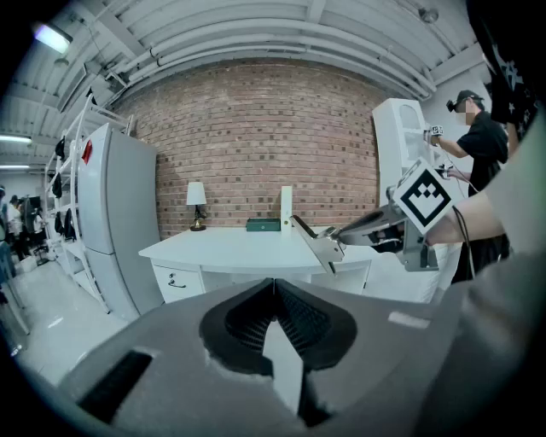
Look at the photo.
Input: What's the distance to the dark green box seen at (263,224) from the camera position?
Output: 36.8 inches
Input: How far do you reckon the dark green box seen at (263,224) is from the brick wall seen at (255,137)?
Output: 28.8 inches
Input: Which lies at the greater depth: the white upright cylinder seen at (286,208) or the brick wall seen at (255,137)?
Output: the brick wall
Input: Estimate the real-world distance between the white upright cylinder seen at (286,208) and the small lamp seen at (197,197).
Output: 26.7 inches
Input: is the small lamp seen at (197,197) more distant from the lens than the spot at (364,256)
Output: yep
